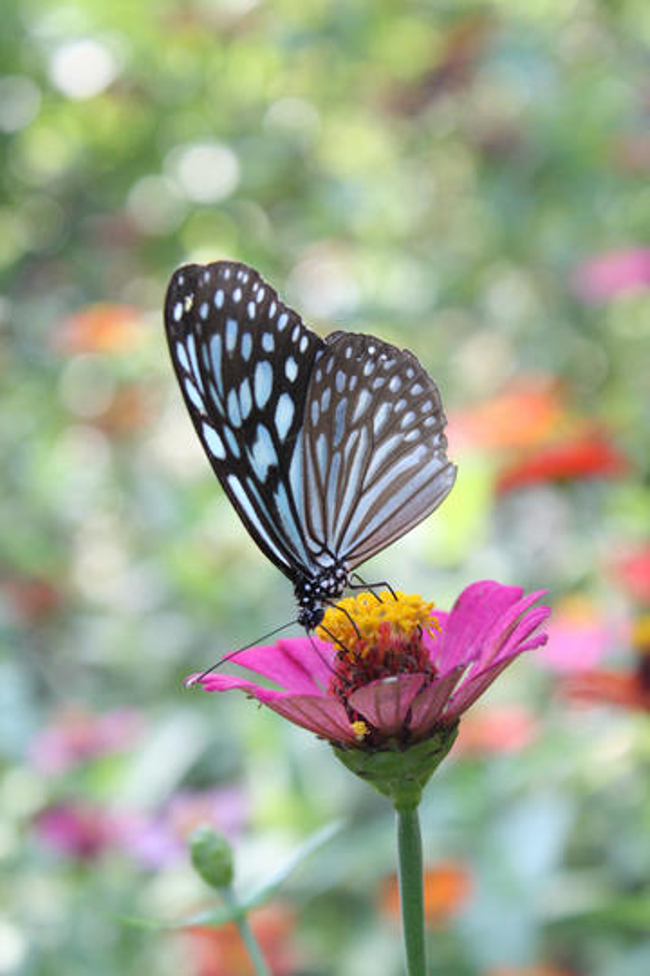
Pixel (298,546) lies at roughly 284 mm from the camera.
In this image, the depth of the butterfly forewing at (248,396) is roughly 278 mm.
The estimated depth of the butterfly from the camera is 284 mm.
